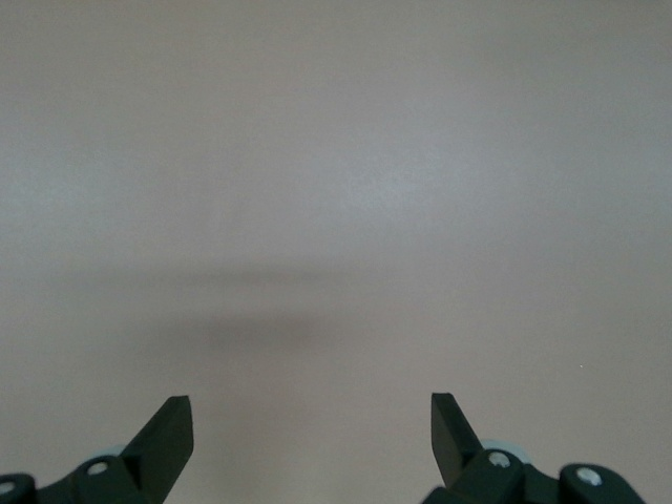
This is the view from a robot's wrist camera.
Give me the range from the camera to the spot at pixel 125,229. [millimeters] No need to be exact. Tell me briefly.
It's roughly 600 millimetres from the lens.
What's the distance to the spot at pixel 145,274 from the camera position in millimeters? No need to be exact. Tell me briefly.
Approximately 607 millimetres.
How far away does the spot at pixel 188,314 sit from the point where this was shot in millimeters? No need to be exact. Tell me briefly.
Close to 613 millimetres.
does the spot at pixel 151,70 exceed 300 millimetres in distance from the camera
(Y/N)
Y.
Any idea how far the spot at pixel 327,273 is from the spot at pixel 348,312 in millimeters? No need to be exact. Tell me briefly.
66 millimetres or so.
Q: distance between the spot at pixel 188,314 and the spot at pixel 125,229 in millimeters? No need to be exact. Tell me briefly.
Approximately 157 millimetres.
